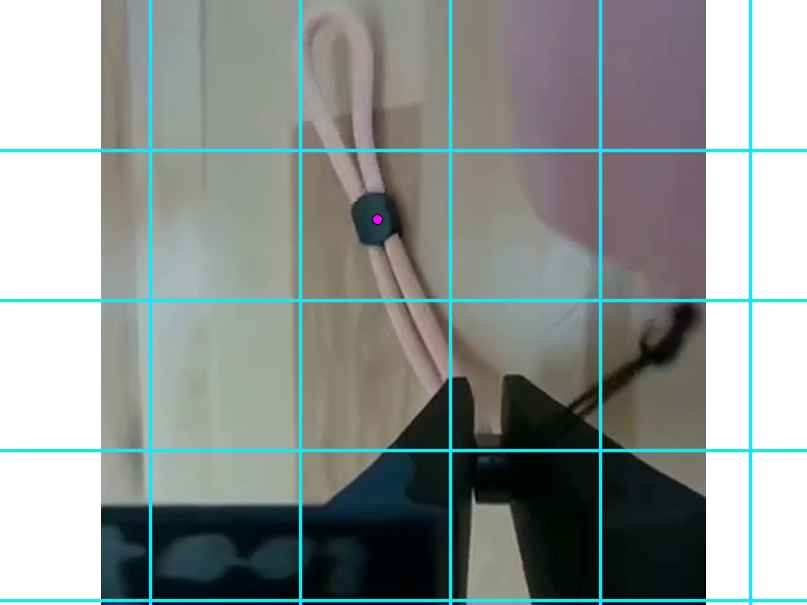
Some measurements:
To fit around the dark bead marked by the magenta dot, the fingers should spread 12 mm.
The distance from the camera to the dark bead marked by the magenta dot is 137 mm.
